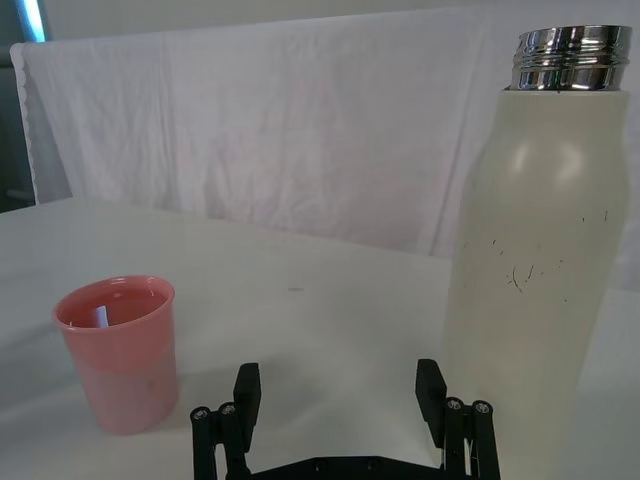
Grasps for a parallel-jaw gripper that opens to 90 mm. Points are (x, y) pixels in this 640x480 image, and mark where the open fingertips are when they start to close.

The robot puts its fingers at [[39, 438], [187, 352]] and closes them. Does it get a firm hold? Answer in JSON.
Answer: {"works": false, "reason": "slips"}

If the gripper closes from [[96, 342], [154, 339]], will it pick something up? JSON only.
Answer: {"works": false, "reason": "too_narrow"}

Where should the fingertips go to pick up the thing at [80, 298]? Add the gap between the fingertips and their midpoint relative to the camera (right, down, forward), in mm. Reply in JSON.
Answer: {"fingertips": [[41, 363], [195, 322]], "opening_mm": 88, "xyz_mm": [-124, 59, 245]}

